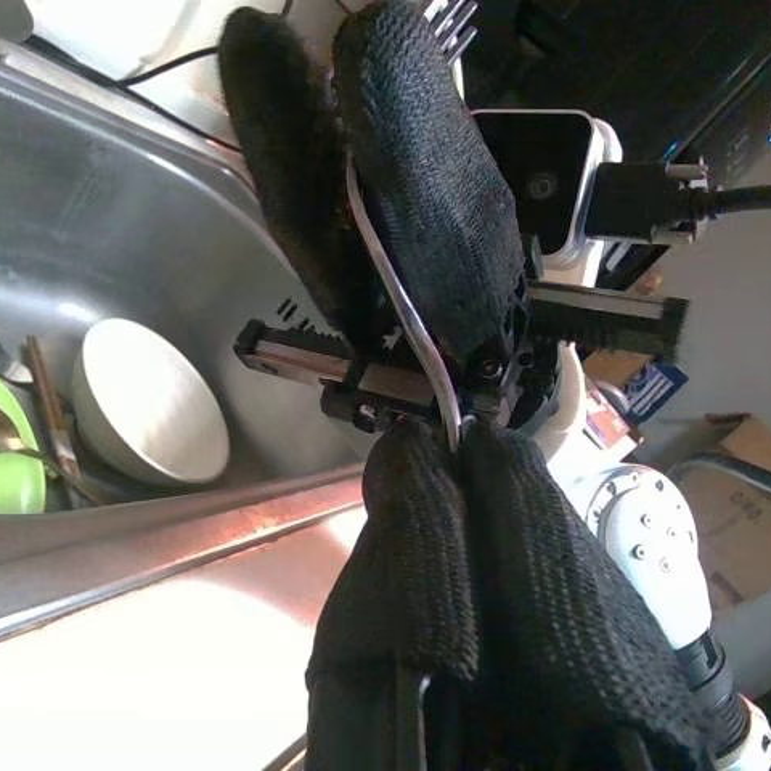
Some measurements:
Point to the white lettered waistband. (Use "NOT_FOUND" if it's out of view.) NOT_FOUND
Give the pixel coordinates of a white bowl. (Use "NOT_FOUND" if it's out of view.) (151,403)
